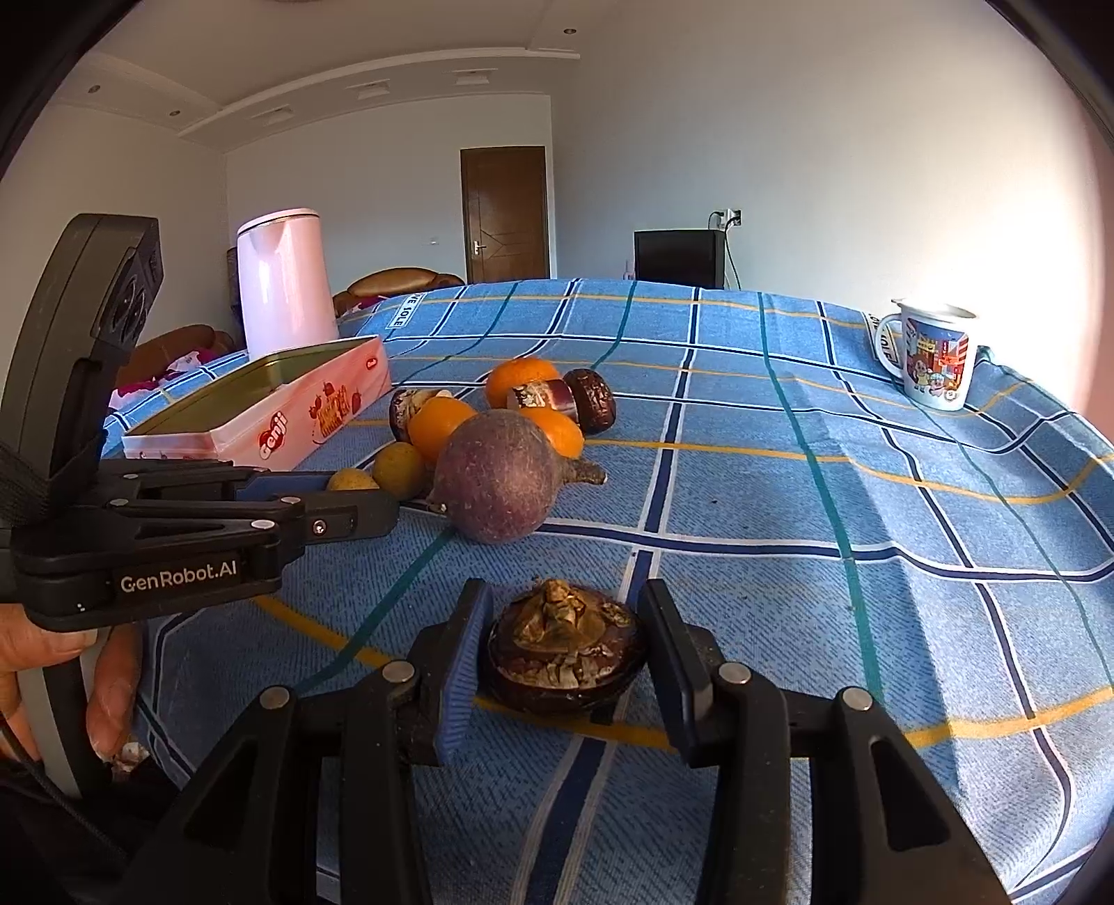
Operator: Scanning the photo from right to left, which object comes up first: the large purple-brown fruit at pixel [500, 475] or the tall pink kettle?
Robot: The large purple-brown fruit.
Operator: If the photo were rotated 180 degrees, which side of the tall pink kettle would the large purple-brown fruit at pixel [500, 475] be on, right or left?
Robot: Left.
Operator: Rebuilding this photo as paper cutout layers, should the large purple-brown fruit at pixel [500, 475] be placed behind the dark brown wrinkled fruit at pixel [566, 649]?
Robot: Yes.
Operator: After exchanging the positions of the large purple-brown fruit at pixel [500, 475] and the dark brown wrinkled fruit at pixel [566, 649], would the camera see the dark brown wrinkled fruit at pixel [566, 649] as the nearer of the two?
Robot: No.
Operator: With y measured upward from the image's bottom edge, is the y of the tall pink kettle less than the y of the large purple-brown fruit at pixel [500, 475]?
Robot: No.
